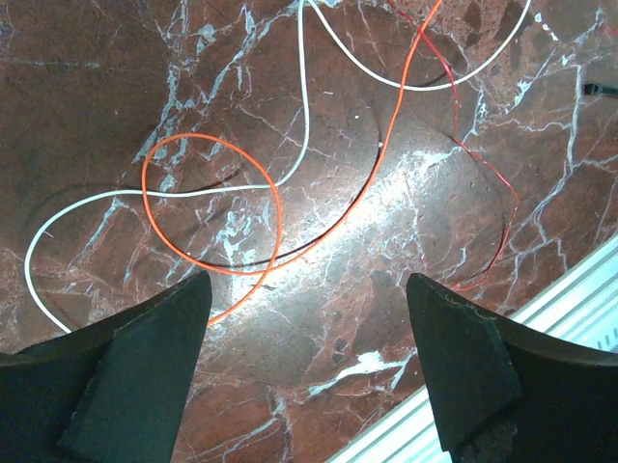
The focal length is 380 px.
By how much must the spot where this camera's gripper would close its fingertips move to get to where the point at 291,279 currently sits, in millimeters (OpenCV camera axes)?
(-7, 13, 107)

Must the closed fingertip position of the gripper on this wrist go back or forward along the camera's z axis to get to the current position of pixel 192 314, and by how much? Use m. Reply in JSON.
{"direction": "back", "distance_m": 0.022}

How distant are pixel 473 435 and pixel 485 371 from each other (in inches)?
0.75

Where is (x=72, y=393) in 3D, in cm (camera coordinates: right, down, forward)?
(-4.1, 2.8, 6.5)

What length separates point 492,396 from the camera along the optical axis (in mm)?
82

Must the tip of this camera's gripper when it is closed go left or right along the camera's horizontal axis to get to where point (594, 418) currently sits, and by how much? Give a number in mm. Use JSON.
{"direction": "right", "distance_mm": 48}

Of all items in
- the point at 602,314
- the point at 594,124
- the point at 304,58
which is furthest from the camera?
the point at 602,314

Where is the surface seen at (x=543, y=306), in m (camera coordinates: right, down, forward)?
(0.214, 0.068, 0.344)

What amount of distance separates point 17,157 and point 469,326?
0.217 metres

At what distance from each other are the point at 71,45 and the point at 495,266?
32.2 centimetres

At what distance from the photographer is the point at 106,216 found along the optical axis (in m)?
0.209

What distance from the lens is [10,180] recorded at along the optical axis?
0.189m

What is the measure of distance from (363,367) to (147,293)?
0.174 m

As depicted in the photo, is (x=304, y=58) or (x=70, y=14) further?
(x=304, y=58)

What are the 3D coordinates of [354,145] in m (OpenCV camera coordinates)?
(0.029, -0.056, 0.241)

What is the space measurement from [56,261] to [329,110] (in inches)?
7.03

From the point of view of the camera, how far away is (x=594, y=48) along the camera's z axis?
276mm

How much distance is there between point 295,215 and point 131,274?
0.105 metres

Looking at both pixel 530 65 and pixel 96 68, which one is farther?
pixel 530 65

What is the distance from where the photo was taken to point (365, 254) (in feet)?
0.881

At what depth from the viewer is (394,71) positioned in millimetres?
234

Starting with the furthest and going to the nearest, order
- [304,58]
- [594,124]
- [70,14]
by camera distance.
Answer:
[594,124], [304,58], [70,14]

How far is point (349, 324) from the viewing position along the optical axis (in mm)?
283

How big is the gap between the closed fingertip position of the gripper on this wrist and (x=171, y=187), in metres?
0.107

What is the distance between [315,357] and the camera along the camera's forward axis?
0.282 metres

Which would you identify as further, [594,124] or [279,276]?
[594,124]

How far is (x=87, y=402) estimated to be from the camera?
0.069 m
